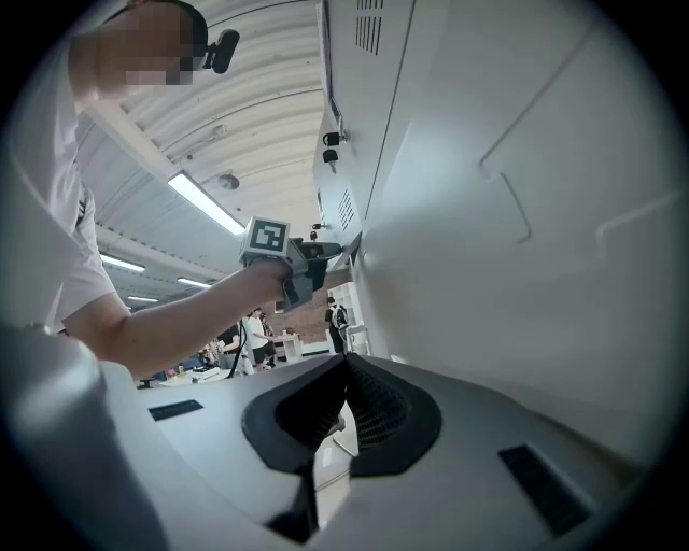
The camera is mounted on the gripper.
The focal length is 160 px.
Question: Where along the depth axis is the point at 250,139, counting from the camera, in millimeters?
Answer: 1132mm, roughly.

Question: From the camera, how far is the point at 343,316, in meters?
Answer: 3.513m, roughly.

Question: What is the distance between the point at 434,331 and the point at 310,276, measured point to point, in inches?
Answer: My estimate is 10.0in.

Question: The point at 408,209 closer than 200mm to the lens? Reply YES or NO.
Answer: YES

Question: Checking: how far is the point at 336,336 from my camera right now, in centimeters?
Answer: It's 350.9cm away.

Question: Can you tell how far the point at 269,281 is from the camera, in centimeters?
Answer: Approximately 23.3cm.

